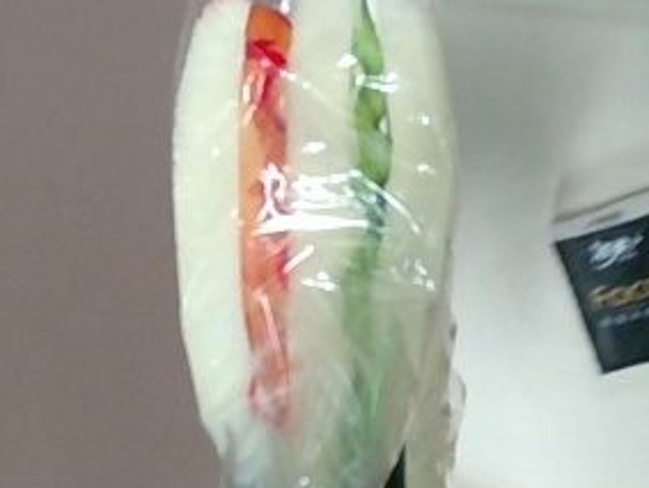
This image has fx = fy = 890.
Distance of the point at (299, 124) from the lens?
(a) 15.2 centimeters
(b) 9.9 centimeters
(a) 15.2 centimeters
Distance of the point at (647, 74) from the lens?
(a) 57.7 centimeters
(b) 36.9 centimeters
(b) 36.9 centimeters
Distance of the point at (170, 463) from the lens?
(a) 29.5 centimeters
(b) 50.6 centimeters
(b) 50.6 centimeters
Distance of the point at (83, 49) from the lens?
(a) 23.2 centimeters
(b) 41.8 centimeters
(b) 41.8 centimeters
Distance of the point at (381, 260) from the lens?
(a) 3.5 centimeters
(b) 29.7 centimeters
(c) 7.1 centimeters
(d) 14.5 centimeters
(d) 14.5 centimeters
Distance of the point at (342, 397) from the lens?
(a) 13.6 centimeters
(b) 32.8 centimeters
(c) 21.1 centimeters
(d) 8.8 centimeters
(a) 13.6 centimeters
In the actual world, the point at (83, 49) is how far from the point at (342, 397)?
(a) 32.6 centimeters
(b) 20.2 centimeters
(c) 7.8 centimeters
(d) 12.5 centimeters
(a) 32.6 centimeters
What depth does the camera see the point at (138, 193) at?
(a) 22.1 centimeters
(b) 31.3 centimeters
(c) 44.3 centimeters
(c) 44.3 centimeters
